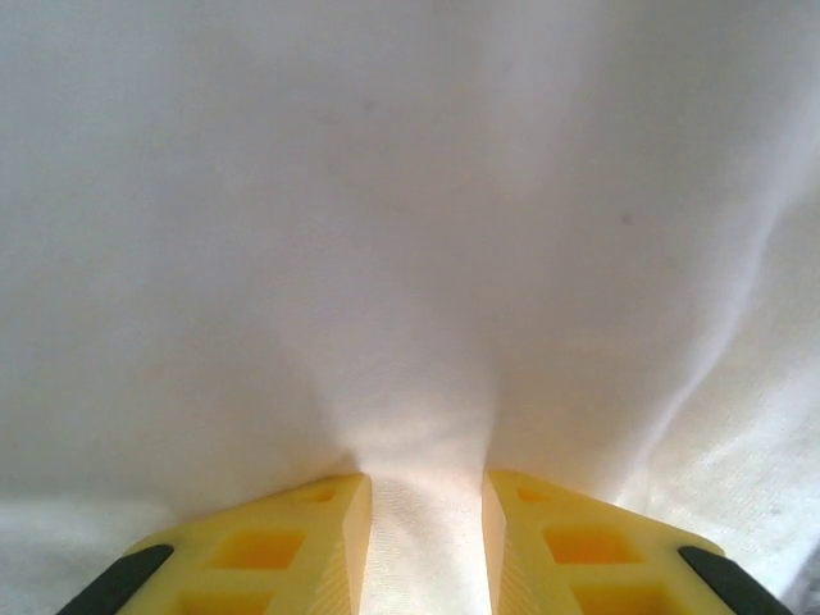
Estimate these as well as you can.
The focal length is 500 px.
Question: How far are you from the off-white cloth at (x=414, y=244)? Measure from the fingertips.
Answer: Something like 4.8 cm.

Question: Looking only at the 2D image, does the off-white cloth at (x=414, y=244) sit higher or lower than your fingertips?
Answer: The off-white cloth at (x=414, y=244) is higher in the 2D image.

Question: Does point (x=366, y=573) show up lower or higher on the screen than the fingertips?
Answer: In the image, point (x=366, y=573) appears lower than the fingertips.

